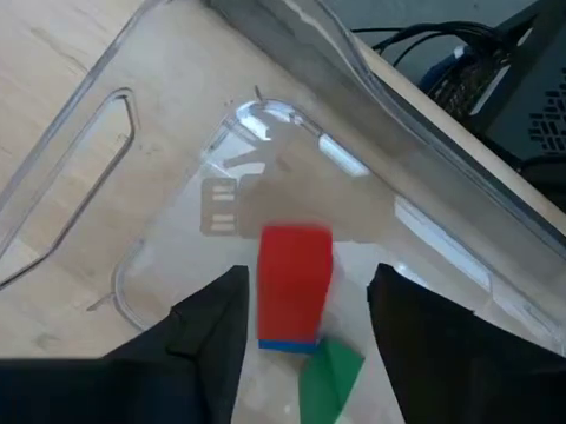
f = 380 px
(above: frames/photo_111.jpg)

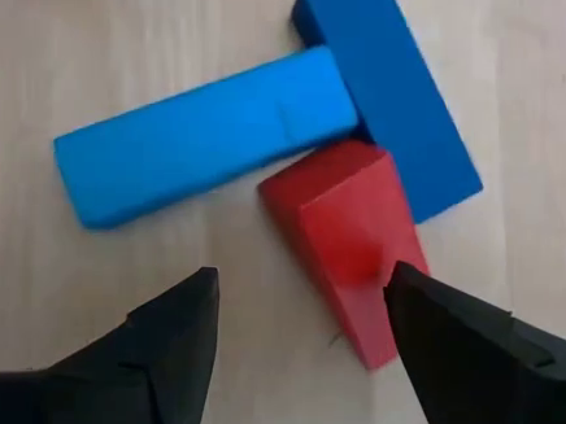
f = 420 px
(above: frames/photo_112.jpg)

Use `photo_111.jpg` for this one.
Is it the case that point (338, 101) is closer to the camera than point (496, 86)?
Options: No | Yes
Yes
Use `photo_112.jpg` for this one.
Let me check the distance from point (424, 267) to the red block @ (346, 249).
1.1 inches.
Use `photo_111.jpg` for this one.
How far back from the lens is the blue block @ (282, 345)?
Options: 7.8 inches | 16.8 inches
7.8 inches
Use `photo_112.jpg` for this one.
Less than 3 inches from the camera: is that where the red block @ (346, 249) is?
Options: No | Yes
No
